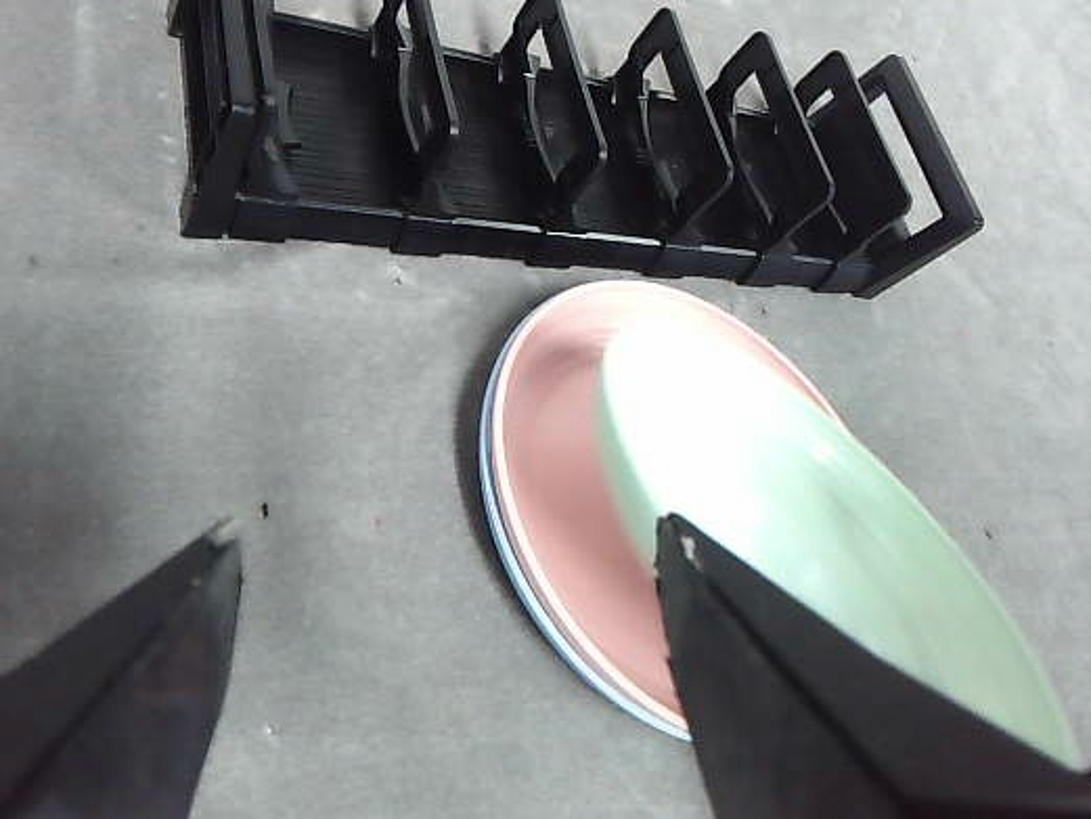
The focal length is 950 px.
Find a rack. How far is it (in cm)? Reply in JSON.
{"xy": [377, 135], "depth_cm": 43.9}
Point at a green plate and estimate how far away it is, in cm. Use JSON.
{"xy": [713, 443], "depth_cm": 44.5}
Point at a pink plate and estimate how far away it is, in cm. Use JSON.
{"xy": [549, 497], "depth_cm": 39.2}
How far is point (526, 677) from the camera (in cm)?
35.1
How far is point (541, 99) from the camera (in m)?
0.48
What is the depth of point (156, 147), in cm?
39.1
